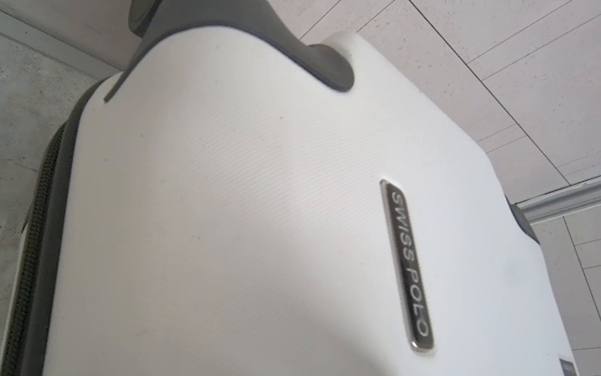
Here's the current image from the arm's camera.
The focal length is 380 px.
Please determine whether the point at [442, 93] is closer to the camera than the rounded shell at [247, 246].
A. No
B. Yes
A
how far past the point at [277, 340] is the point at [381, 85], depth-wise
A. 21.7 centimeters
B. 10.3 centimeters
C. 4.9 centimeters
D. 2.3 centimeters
B
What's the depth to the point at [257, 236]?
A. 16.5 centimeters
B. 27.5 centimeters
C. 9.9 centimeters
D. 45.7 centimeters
C
